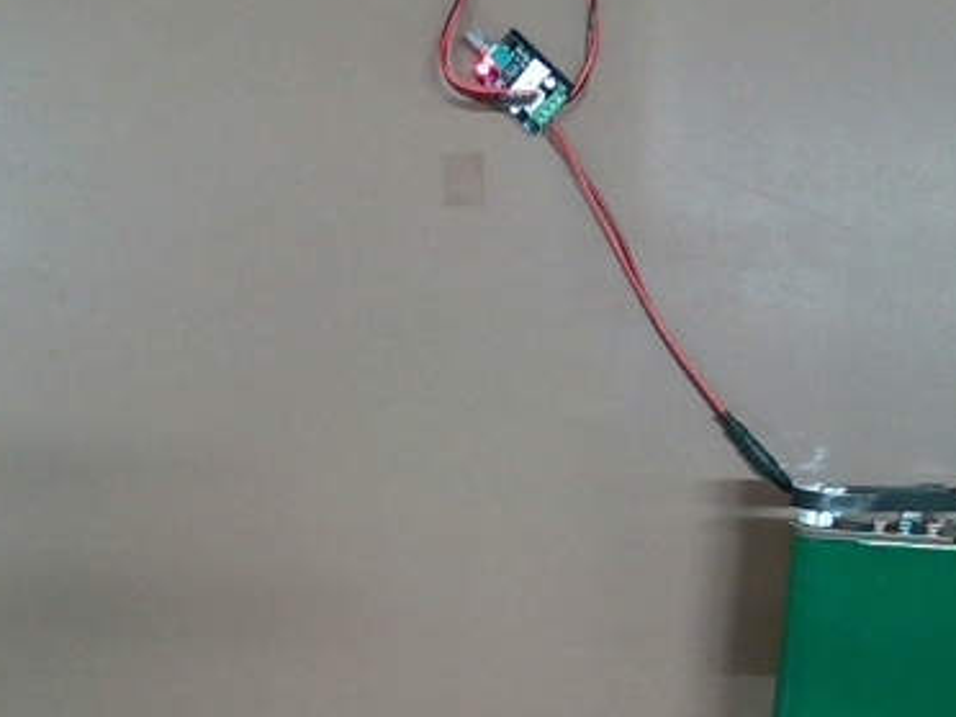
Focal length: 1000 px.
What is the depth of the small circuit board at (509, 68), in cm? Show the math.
Real size ≈ 6.3 cm
Edges: (475, 34), (555, 114)
Size in the image = √((555 - 475)² + (114 - 34)²) = 113 px
Depth = focal length × real size / size in the image = 1000 × 6.3 / 113 = 55.8 cm
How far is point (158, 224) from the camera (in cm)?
55.9
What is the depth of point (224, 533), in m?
0.578
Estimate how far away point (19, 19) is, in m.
0.545
